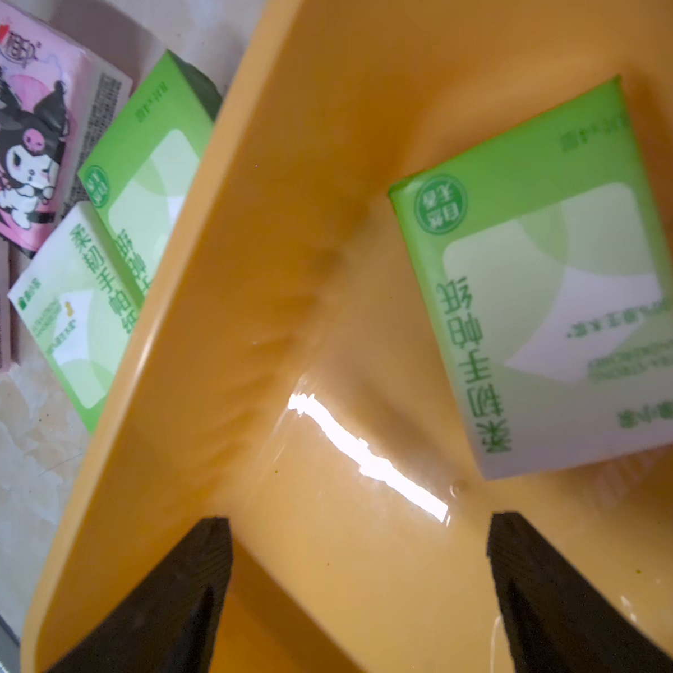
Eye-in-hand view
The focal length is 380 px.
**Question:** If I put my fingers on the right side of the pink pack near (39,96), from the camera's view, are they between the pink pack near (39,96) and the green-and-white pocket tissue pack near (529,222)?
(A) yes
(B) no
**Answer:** (A)

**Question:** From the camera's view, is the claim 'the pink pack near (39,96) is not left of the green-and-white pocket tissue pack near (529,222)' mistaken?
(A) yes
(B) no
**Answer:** (A)

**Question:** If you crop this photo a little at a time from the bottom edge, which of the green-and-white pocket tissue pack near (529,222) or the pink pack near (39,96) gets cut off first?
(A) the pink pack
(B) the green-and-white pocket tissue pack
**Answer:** (B)

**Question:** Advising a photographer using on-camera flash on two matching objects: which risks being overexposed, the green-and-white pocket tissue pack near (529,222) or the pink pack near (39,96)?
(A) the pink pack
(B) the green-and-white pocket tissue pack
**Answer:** (B)

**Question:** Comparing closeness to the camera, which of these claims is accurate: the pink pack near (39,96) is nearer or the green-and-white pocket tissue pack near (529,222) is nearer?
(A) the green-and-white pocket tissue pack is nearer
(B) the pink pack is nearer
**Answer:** (A)

